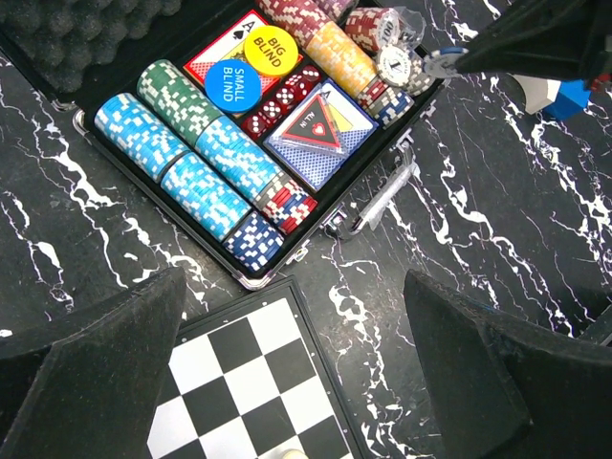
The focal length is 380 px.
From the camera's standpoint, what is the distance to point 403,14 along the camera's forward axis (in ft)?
1.139

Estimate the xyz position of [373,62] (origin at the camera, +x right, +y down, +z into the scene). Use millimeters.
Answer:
(70, -160, 351)

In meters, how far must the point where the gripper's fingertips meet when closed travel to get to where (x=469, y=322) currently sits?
0.072

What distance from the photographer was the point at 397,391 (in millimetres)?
353

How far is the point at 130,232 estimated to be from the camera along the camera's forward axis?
1.066ft

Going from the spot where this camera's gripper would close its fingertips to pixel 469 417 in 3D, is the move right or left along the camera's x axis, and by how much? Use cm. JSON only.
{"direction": "right", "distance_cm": 4.5}

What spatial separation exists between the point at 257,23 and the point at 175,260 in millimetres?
233

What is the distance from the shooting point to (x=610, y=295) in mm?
422

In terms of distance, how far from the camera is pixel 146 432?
0.114 meters

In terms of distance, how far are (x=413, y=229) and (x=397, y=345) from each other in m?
0.116

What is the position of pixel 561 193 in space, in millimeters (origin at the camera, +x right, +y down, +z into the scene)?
(305, -45, 430)

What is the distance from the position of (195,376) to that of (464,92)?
406 millimetres

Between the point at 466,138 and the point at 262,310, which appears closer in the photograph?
the point at 262,310

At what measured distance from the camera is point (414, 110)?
14.23 inches

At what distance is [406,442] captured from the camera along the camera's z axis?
13.67 inches

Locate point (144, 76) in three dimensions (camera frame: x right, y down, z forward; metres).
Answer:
(-0.125, -0.127, 0.302)

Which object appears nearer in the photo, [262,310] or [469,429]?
[469,429]

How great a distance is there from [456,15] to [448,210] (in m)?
0.240

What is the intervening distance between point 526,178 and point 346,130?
0.756 feet

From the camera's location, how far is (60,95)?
0.279 meters

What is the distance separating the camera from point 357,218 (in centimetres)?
36.7

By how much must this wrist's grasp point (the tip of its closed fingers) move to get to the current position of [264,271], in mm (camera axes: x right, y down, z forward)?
(-26, 13, 157)

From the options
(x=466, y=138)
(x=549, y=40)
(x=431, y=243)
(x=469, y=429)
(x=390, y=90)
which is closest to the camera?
(x=469, y=429)

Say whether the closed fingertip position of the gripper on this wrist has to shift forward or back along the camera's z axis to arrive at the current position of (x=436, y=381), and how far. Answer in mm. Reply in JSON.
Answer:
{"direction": "back", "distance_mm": 34}

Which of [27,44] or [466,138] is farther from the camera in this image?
[466,138]

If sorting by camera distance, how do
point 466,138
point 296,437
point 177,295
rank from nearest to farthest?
point 177,295 → point 296,437 → point 466,138

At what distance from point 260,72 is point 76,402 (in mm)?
318
